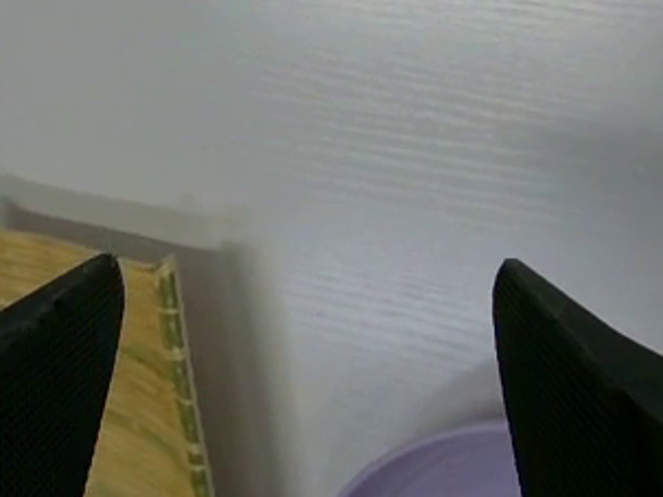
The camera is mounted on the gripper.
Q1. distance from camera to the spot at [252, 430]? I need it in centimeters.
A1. 34.1 centimeters

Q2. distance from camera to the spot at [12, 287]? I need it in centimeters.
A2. 35.2 centimeters

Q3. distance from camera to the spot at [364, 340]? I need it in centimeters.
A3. 30.3 centimeters

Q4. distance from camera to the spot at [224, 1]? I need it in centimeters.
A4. 28.9 centimeters

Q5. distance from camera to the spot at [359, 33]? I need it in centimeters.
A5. 26.8 centimeters

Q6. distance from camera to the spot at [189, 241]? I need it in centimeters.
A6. 32.8 centimeters

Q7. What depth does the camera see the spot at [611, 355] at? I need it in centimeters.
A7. 10.1 centimeters

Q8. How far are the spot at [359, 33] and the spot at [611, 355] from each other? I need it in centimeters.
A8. 18.7 centimeters

